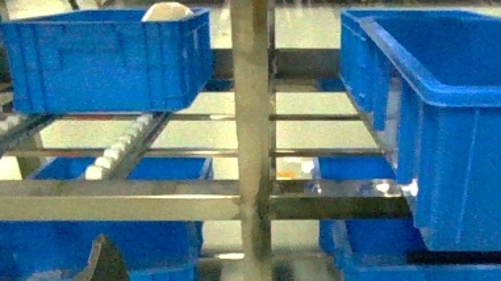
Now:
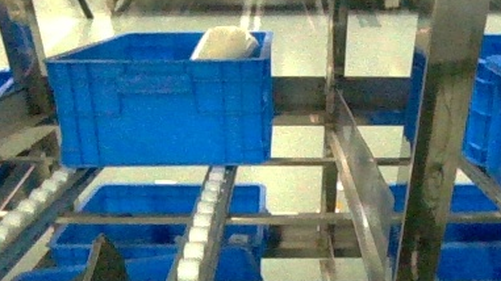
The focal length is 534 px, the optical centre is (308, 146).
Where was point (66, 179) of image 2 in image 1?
[18, 122]
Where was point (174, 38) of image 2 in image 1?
[124, 13]
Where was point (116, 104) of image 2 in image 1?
[57, 58]
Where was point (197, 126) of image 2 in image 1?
[126, 77]
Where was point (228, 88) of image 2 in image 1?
[150, 45]
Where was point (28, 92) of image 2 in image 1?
out of view
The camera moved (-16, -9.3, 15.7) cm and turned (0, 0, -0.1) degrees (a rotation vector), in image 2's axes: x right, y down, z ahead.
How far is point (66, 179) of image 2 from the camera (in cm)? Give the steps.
Same point in image 1: (18, 122)
Lens distortion: small
With the camera's turn undone = (18, 122) rotated by (0, 0, 0.1) degrees = (18, 121)
Shift in y = 121 − 179 = -58 px
Pixels from centre = 121 − 146 = -25 px
Depth = (focal length × move down − pixels from centre × move ahead) / shift = (534 × (-9.3) − (-25) × 15.7) / (-58) = (-4966.2 − (-392.5)) / (-58) = -4573.7 / (-58) = 78.9 cm
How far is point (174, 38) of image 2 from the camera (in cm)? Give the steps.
Same point in image 1: (124, 13)
Lens distortion: small
With the camera's turn undone = (124, 13) rotated by (0, 0, 0.1) degrees = (124, 13)
Shift in x = 124 − 174 = -50 px
Pixels from centre = 124 − 308 = -184 px
Depth = (focal length × move right − pixels from centre × move ahead) / shift = (534 × (-16) − (-184) × 15.7) / (-50) = (-8544 − (-2888.8)) / (-50) = -5655.2 / (-50) = 113.1 cm
